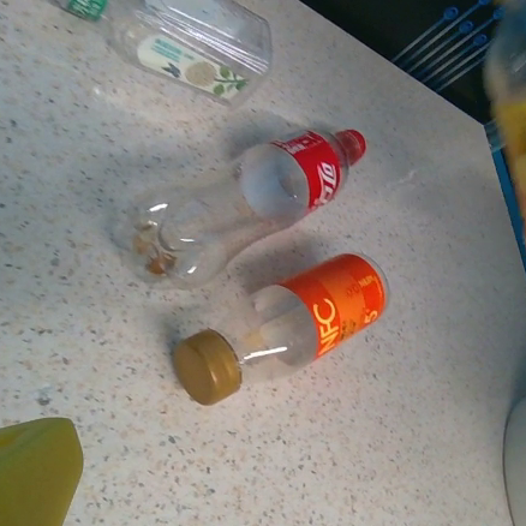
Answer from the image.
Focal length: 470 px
Input: Annotating this image, I draw a line starting at the red-label bottle at pixel (244, 208) and ending at the gripper. Does it head left or right?
Output: Right
Input: If you slide a sheet of paper up over the printed photo from its bottom edge, which of the red-label bottle at pixel (244, 208) or the orange-label bottle at pixel (310, 322) gets hidden first?
Output: The orange-label bottle
